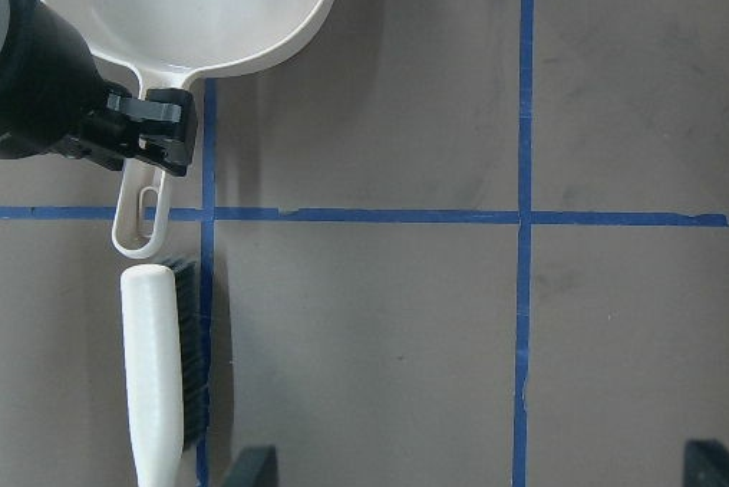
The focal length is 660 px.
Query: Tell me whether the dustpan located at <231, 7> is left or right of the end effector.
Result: Left, judging by the image.
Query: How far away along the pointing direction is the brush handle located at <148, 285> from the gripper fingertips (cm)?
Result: Roughly 29.7 centimeters.
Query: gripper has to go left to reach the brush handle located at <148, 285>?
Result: Yes
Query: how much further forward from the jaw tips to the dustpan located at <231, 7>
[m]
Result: 0.370 meters.
